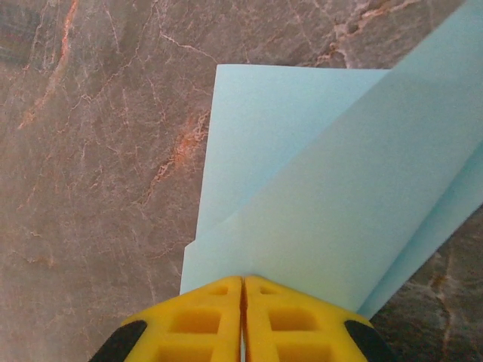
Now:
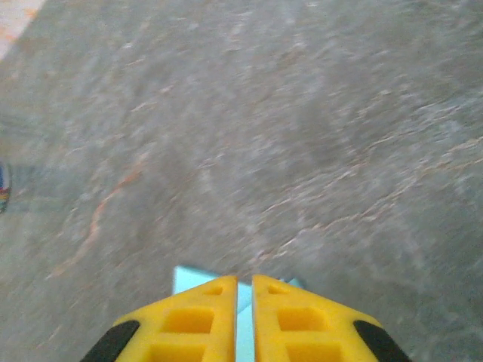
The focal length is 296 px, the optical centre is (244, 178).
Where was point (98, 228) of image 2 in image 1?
[70, 44]
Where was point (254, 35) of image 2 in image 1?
out of view
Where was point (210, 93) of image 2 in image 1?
out of view
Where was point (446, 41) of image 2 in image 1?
out of view
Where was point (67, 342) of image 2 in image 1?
[44, 202]
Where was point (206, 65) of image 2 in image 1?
out of view
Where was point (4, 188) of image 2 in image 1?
out of view
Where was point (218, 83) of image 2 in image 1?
out of view
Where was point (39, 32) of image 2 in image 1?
out of view
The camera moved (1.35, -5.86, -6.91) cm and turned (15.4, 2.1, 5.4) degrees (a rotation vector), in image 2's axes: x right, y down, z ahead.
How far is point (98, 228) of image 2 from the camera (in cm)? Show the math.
Match in image 1: (70, 44)
Lens distortion: small
Corrected for the turn = (70, 44) rotated by (-15.4, -2.1, -5.4) degrees = (61, 145)
Parallax in y = 145 - 228 = -83 px
Pixels from centre = 145 - 178 = -33 px
Depth = (focal length * move down - pixels from centre * move ahead) / parallax = (296 * (-5.86) - (-33) * (-6.91)) / (-83) = (-1734.56 - 228.03) / (-83) = -1962.59 / (-83) = 23.6 cm
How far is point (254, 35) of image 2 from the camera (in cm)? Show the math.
Match in image 1: out of view, so can't triangulate
Depth ~ 15.9 cm
